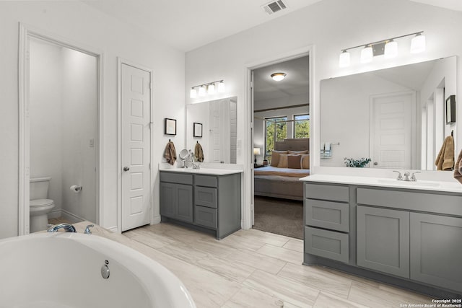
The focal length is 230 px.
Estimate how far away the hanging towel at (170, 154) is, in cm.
363.7
